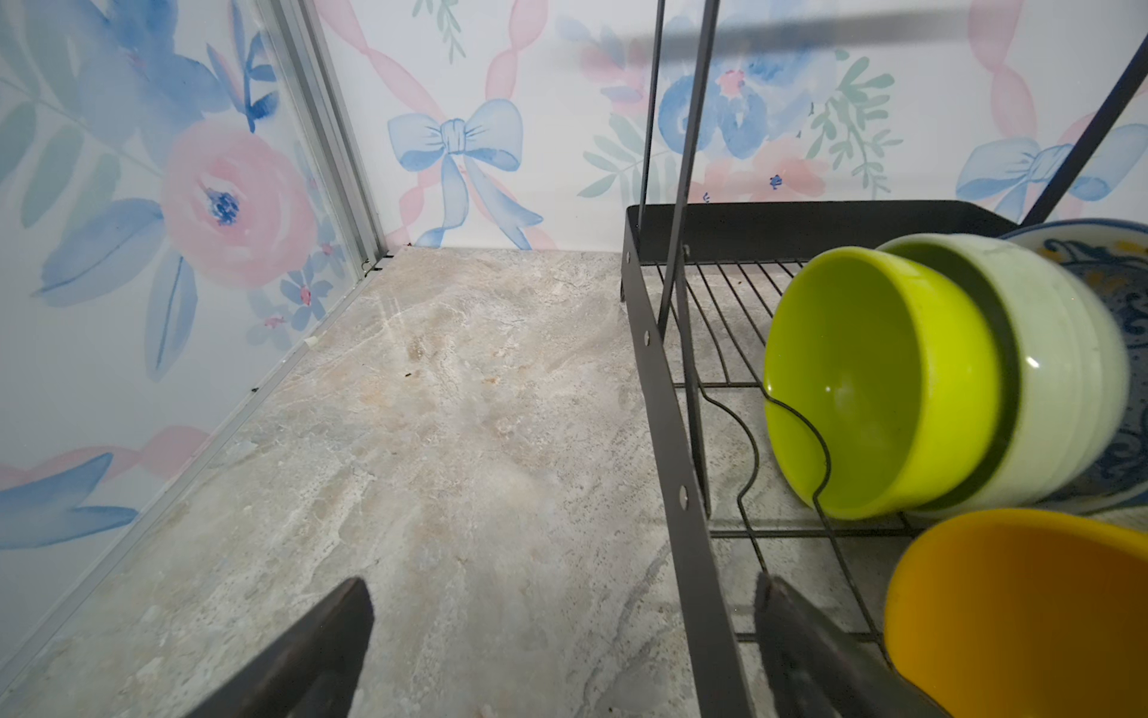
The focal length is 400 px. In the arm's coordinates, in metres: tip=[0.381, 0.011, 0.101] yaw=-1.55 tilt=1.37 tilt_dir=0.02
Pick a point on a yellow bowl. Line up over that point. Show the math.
Yellow bowl: pixel (1018, 589)
Spot straight below the gripper: (574, 705)
Gap right in the image: about 0.122 m
Gap up in the image: about 0.006 m
Image right, in the arm's axes = (cos(yaw), sin(yaw)) = (cos(-1.55), sin(-1.55)) = (0.021, -1.000)
Image up, in the arm's axes = (-sin(yaw), cos(yaw)) = (1.000, 0.021)
Move = gap right * image right + gap up * image up = 0.122 * (0.021, -1.000) + 0.006 * (1.000, 0.021) = (0.009, -0.122) m
Target = tip + move = (0.381, 0.011) + (0.009, -0.122) = (0.390, -0.111) m
Length of the move = sqrt(0.009^2 + (-0.122)^2) = 0.122 m
Lined up before moving (within 0.02 m)? 0.122 >= 0.02, so no
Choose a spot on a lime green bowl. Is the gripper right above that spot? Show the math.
Lime green bowl: pixel (882, 357)
Spot straight below the gripper: (574, 705)
Gap right in the image: about 0.143 m
Gap up in the image: about 0.100 m
Image right, in the arm's axes = (cos(yaw), sin(yaw)) = (cos(-1.55), sin(-1.55)) = (0.021, -1.000)
Image up, in the arm's axes = (-sin(yaw), cos(yaw)) = (1.000, 0.021)
Move = gap right * image right + gap up * image up = 0.143 * (0.021, -1.000) + 0.100 * (1.000, 0.021) = (0.103, -0.141) m
Target = tip + move = (0.381, 0.011) + (0.103, -0.141) = (0.484, -0.130) m
Length of the move = sqrt(0.103^2 + (-0.141)^2) = 0.175 m
Lined up (within 0.02 m)? 0.175 >= 0.02, so no
